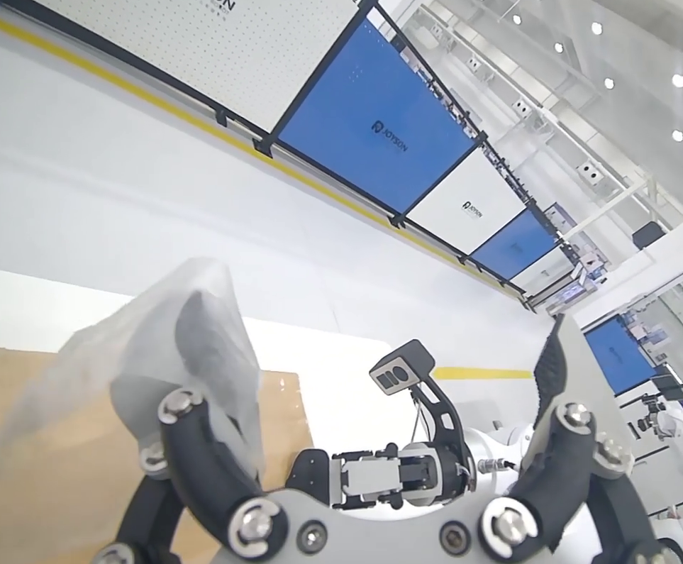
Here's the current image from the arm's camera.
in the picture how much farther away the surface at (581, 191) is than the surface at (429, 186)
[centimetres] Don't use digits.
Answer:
One hundred ninety-three centimetres.
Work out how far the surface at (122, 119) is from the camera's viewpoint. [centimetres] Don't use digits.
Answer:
One hundred seventy-two centimetres.
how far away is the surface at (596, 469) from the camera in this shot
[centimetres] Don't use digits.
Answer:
Seven centimetres.
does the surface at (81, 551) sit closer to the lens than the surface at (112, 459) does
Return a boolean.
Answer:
True
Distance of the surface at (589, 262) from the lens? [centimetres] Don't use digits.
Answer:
Four hundred ninety-eight centimetres.
